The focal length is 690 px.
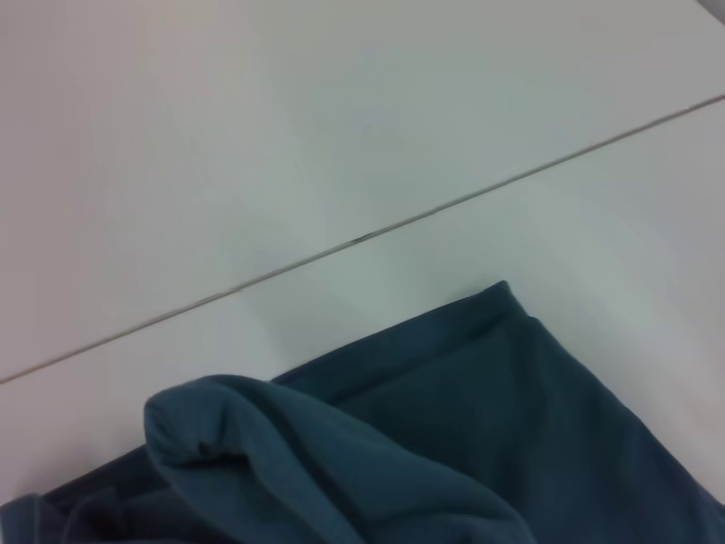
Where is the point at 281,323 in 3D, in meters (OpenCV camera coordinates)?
(-0.042, 0.027, 0.397)

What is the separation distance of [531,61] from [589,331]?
254 millimetres

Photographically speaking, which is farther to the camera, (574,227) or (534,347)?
(574,227)

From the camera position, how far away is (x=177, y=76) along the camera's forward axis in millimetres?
495

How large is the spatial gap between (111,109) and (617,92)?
392mm

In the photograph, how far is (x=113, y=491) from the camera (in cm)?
32.4

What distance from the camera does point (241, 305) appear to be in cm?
40.0

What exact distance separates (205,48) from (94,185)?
15.0 centimetres

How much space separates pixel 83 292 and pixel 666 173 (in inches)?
16.40

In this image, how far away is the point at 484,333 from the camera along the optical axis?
1.336 feet

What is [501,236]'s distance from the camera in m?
0.461

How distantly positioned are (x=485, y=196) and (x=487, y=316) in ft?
0.339

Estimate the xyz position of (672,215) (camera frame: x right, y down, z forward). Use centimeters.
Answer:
(22.7, -4.3, 49.8)

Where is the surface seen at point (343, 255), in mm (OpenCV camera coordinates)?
(-7, -13, 432)

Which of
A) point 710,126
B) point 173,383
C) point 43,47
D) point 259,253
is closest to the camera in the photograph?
point 173,383

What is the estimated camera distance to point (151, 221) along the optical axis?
1.385 feet

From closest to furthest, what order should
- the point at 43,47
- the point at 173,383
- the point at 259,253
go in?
the point at 173,383 → the point at 259,253 → the point at 43,47

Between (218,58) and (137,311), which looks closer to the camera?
(137,311)

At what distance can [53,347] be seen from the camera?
36.9 centimetres

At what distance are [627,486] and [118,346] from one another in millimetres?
278

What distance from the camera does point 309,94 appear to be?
1.661ft

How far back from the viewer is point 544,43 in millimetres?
587
